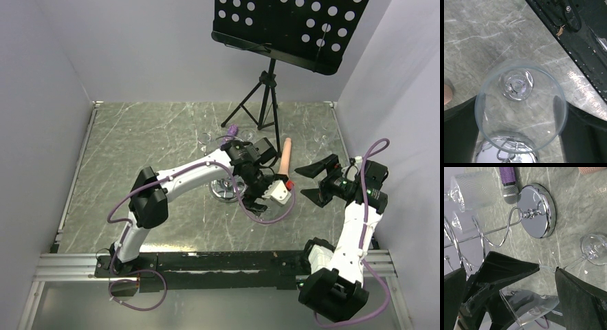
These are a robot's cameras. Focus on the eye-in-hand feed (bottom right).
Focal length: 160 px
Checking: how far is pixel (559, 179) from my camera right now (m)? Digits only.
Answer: 0.325
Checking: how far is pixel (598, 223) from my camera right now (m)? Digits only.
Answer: 0.287
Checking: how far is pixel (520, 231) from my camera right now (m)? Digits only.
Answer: 0.543
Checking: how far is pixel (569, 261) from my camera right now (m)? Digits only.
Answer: 0.392
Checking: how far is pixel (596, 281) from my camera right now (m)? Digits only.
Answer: 0.342
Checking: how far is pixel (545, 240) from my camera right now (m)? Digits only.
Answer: 0.441
